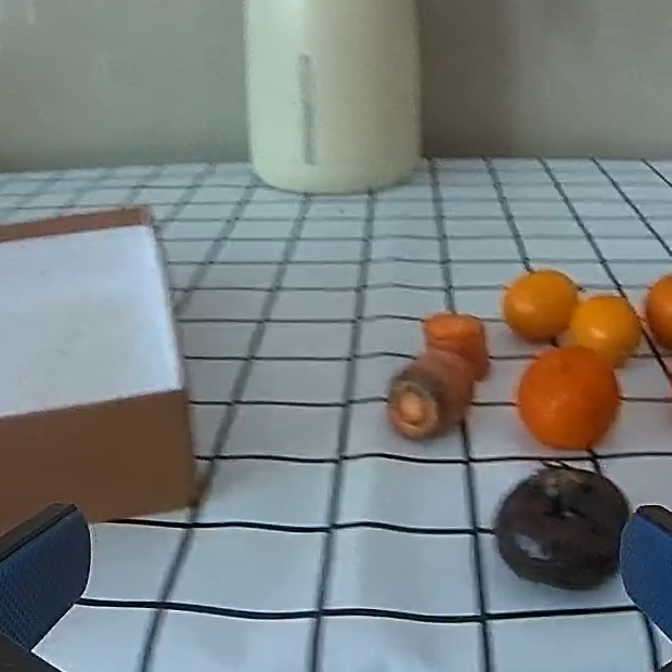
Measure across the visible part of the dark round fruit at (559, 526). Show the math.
True span ≈ 3.5 cm
Edges: (547, 584), (572, 468)
Span in the image = √((572 - 547)² + (584 - 468)²) = 119 px
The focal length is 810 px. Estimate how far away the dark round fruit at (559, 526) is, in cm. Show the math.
Distance = focal length · true span / span in the image = 810 · 3.5 / 119 = 23.8 cm
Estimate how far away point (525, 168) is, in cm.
64.9
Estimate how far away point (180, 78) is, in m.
0.699
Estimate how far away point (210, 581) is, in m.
0.235
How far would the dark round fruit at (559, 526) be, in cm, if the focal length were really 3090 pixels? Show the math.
Distance = focal length · true span / span in the image = 3090 · 3.5 / 119 = 90.9 cm
